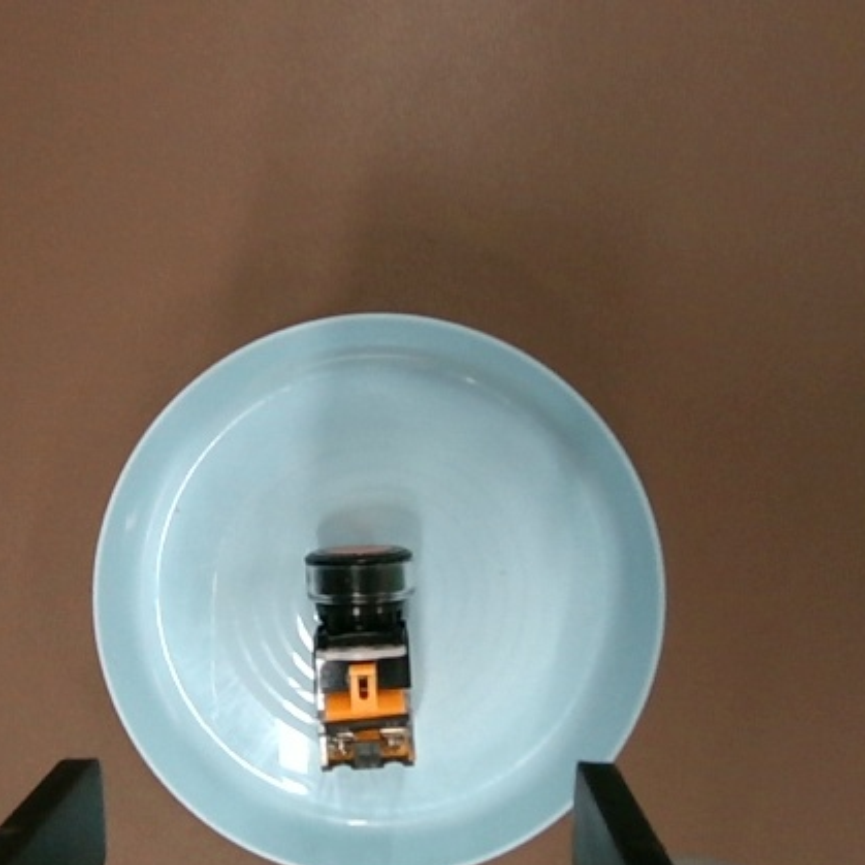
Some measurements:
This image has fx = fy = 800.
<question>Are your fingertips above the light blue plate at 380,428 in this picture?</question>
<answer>no</answer>
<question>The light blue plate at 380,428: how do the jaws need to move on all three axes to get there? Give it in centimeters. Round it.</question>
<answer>right by 1, up by 8, forward by 11</answer>
